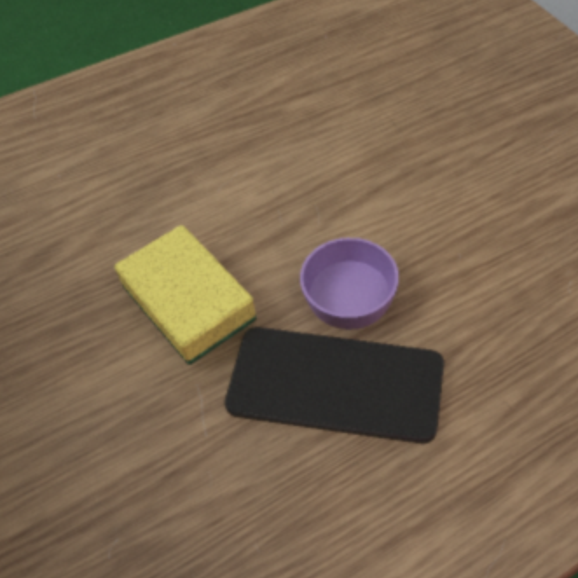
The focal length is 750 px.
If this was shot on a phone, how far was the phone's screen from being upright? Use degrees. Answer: 54°
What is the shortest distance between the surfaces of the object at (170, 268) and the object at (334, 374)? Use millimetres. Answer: 6 millimetres
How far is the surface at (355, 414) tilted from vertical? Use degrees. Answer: 90°
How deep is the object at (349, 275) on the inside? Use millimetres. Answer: 23 millimetres
